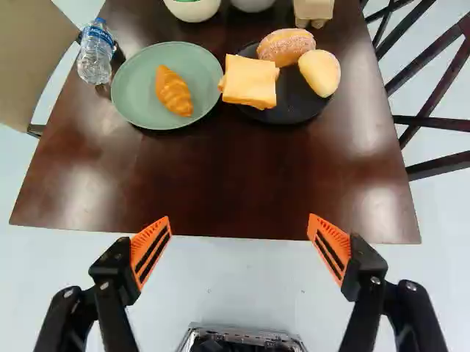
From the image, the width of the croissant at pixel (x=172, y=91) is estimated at 6.5cm.
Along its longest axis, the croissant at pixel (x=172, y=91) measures 11.7cm.
